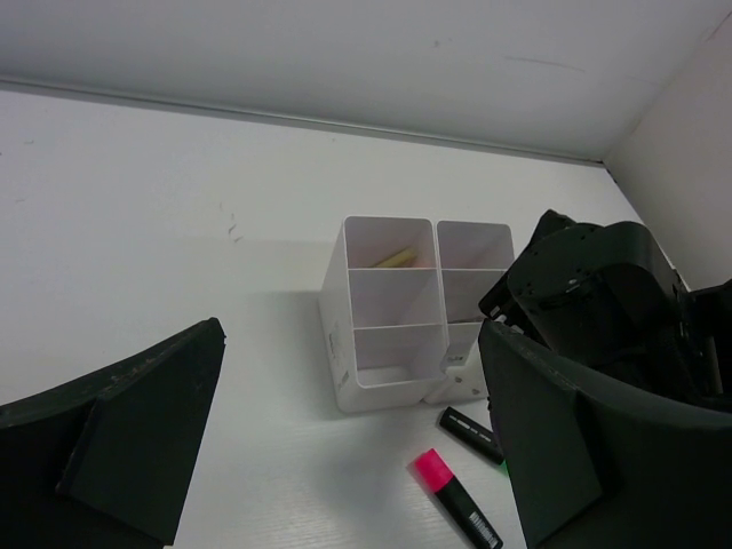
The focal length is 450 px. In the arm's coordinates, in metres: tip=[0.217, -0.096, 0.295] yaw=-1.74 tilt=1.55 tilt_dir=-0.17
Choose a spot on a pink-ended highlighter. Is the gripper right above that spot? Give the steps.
Pink-ended highlighter: at (432, 469)
Where the gripper would land: (253, 514)
Offset right in the picture ≈ 0.158 m
Offset up in the picture ≈ 0.043 m
Picture right, in the arm's axes = (cos(yaw), sin(yaw)) = (cos(-1.74), sin(-1.74)) = (-0.168, -0.986)
Picture up, in the arm's axes = (-sin(yaw), cos(yaw)) = (0.986, -0.168)
Move = offset right · picture right + offset up · picture up = 0.158 · (-0.168, -0.986) + 0.043 · (0.986, -0.168) = (0.016, -0.163) m
Target = tip + move = (0.217, -0.096) + (0.016, -0.163) = (0.233, -0.259) m
Length of the move = √(0.016² + (-0.163)²) = 0.164 m
Lined up (within 0.02 m)? 0.164 ≥ 0.02, so no
